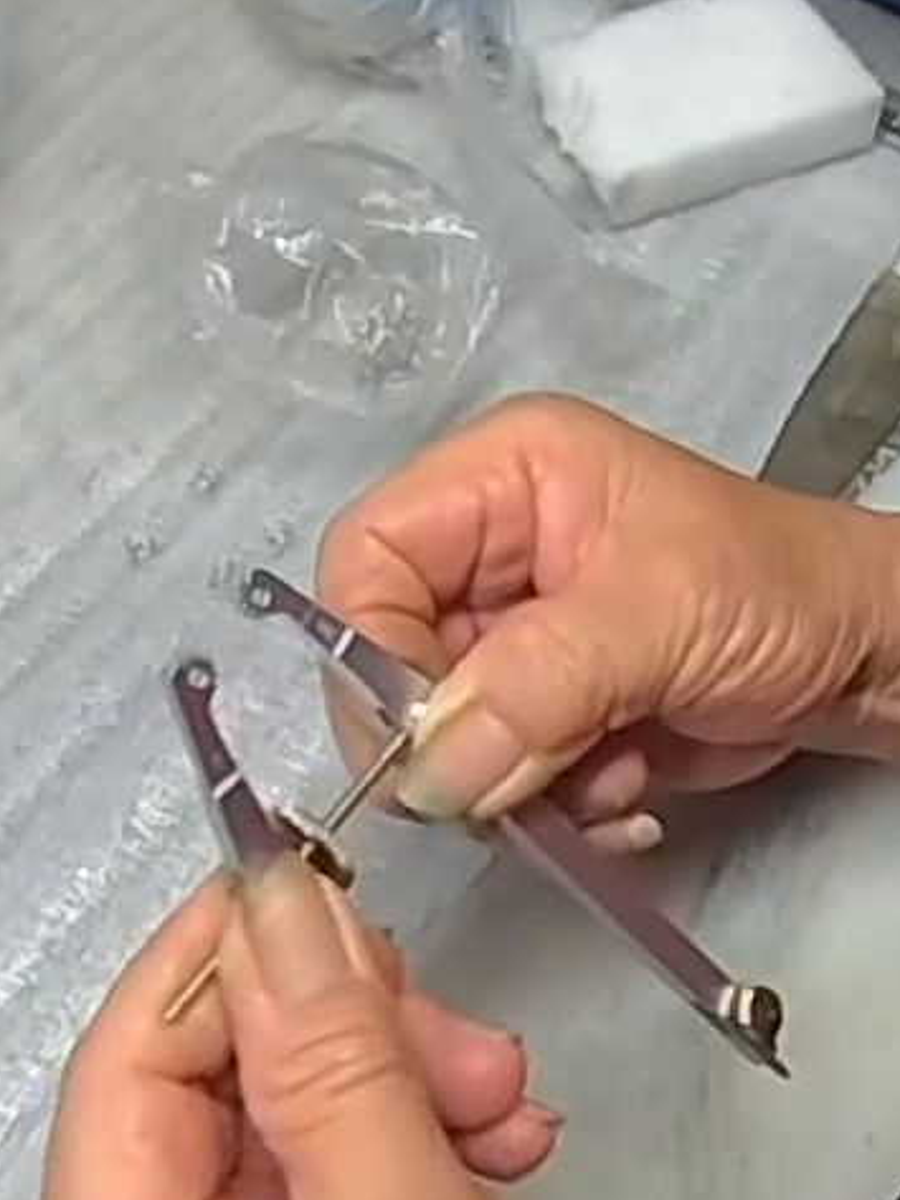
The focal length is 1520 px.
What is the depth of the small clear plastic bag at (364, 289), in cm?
39.9
